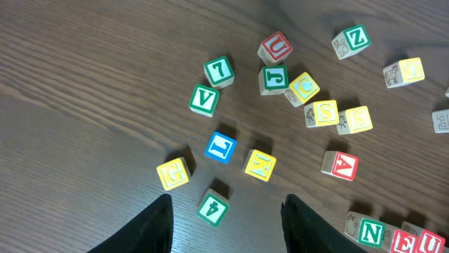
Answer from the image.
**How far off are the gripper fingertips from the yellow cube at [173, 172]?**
~18.2 centimetres

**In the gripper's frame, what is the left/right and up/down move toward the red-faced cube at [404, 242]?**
right: 21.5 centimetres, down: 17.2 centimetres

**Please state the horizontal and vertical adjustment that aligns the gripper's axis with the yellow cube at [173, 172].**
left: 6.1 centimetres, down: 9.3 centimetres

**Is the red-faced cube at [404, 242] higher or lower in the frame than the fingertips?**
lower

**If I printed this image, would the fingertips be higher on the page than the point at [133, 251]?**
yes

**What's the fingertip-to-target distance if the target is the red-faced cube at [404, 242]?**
~29.7 centimetres

